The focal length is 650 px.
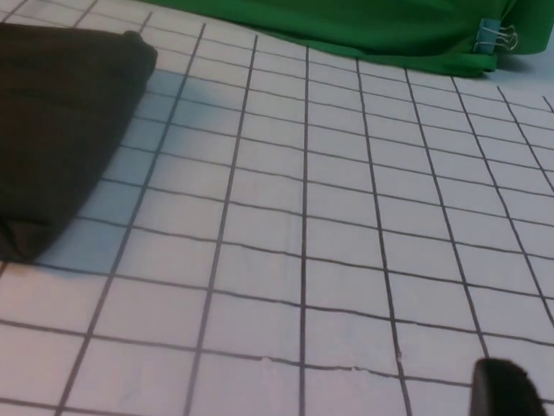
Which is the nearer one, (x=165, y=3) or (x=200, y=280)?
(x=200, y=280)

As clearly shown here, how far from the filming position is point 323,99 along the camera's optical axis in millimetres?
534

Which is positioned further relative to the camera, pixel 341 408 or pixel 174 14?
pixel 174 14

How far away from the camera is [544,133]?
568 millimetres

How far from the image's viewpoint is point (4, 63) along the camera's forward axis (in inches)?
16.63

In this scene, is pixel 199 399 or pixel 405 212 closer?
pixel 199 399

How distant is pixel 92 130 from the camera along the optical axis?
0.385 metres

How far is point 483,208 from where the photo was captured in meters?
0.445

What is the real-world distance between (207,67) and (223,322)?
284mm

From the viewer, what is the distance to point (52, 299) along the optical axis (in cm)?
31.0

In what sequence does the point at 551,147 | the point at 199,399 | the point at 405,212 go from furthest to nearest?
the point at 551,147 → the point at 405,212 → the point at 199,399

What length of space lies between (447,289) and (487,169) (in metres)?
0.161

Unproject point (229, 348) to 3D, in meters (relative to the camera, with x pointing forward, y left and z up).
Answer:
(0.303, 0.022, -0.065)

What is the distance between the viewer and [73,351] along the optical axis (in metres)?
0.289

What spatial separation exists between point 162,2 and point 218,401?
45.7cm

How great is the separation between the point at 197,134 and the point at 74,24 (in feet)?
0.619

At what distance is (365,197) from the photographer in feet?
1.414

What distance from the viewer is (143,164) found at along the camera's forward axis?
1.353 ft

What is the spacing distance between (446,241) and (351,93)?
195mm

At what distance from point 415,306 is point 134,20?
38.5cm

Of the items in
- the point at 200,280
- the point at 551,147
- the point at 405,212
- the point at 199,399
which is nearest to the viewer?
the point at 199,399

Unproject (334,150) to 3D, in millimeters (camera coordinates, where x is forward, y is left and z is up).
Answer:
(473, -42, 42)

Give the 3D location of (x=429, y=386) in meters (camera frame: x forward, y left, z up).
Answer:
(0.304, -0.073, -0.085)
